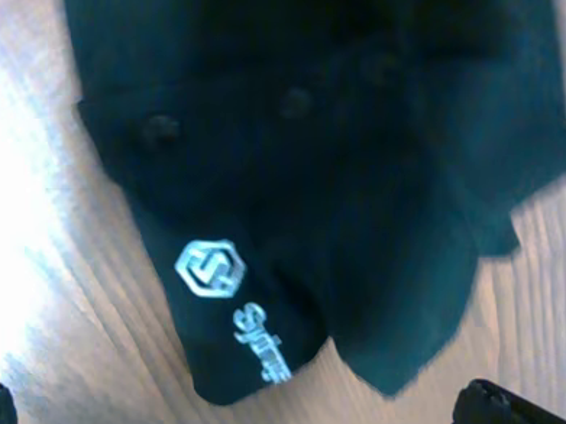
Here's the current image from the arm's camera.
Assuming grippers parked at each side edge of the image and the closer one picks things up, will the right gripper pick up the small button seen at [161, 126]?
no
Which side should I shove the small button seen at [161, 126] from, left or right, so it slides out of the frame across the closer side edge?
right
